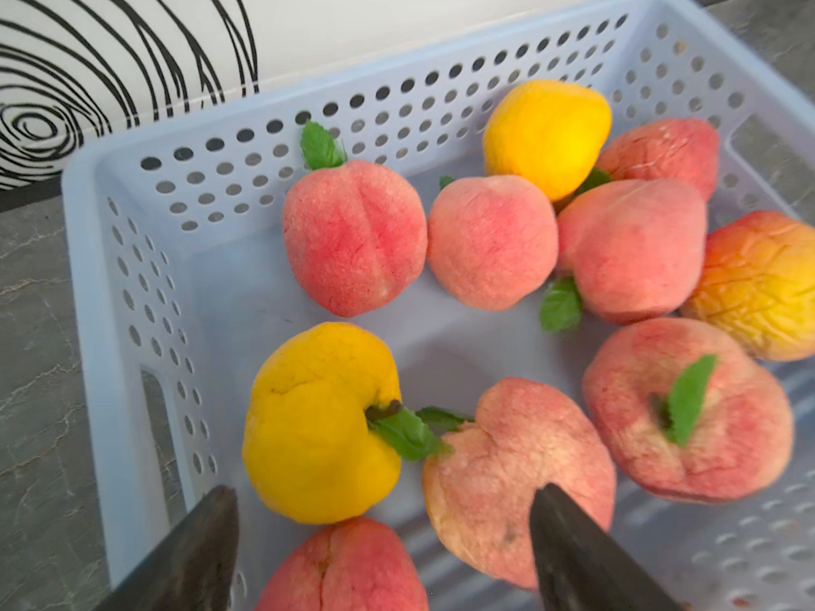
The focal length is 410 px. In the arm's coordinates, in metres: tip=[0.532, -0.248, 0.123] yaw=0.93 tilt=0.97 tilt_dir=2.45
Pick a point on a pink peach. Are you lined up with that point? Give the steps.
Pink peach: at (348, 584)
Spot straight below the gripper: (371, 504)
Error right in the picture ≈ -0.007 m
Error up in the picture ≈ -0.022 m
Picture right, in the arm's axes = (cos(yaw), sin(yaw)) = (cos(0.93), sin(0.93)) = (0.598, 0.802)
Picture up, in the arm's axes = (-sin(yaw), cos(yaw)) = (-0.802, 0.598)
Move = error right * picture right + error up * picture up = -0.007 * (0.598, 0.802) + (-0.022) * (-0.802, 0.598) = (0.013, -0.019) m
Goal = tip + move = (0.532, -0.248) + (0.013, -0.019) = (0.545, -0.267) m
Length of the move = sqrt(0.013^2 + (-0.019)^2) = 0.023 m
Lined up (within 0.02 m)? 0.023 >= 0.02, so no
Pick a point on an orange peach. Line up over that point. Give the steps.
Orange peach: at (493, 218)
Spot straight below the gripper: (371, 504)
Error right in the picture ≈ 0.052 m
Error up in the picture ≈ 0.105 m
Picture right, in the arm's axes = (cos(yaw), sin(yaw)) = (cos(0.93), sin(0.93)) = (0.598, 0.802)
Picture up, in the arm's axes = (-sin(yaw), cos(yaw)) = (-0.802, 0.598)
Move = error right * picture right + error up * picture up = 0.052 * (0.598, 0.802) + 0.105 * (-0.802, 0.598) = (-0.053, 0.104) m
Goal = tip + move = (0.532, -0.248) + (-0.053, 0.104) = (0.479, -0.144) m
Length of the move = sqrt((-0.053)^2 + 0.104^2) = 0.117 m
Lined up before the move (within 0.02 m)? 0.117 >= 0.02, so no
